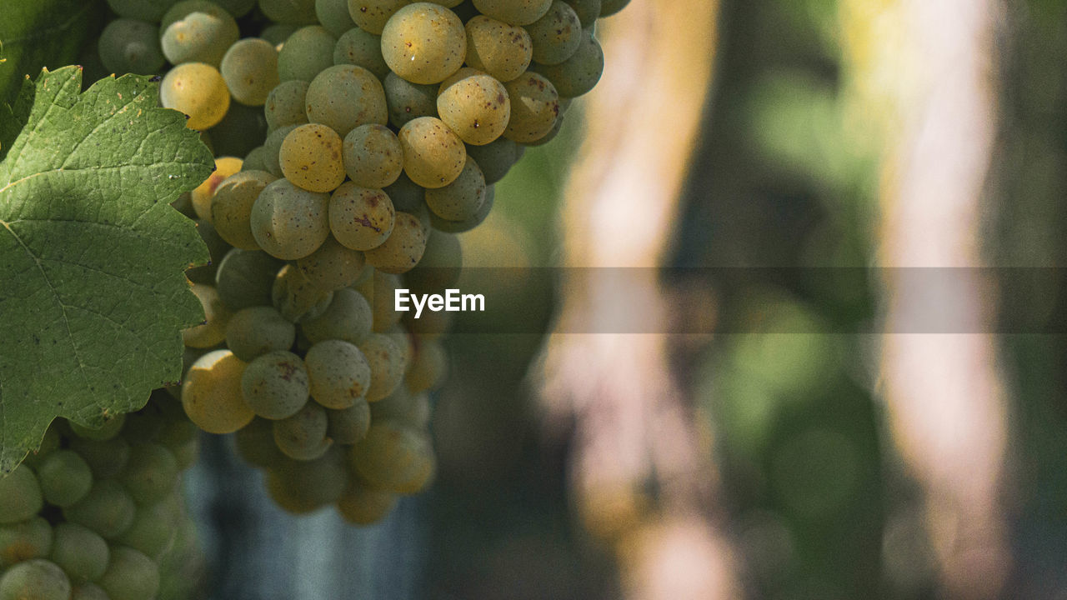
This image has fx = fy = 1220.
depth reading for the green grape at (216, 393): 22.7 cm.
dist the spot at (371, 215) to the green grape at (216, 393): 4.8 cm.
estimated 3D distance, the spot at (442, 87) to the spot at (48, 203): 6.9 cm.
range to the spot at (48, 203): 20.4 cm.
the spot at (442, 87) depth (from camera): 21.7 cm.
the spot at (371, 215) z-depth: 21.0 cm.
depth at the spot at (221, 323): 23.8 cm.
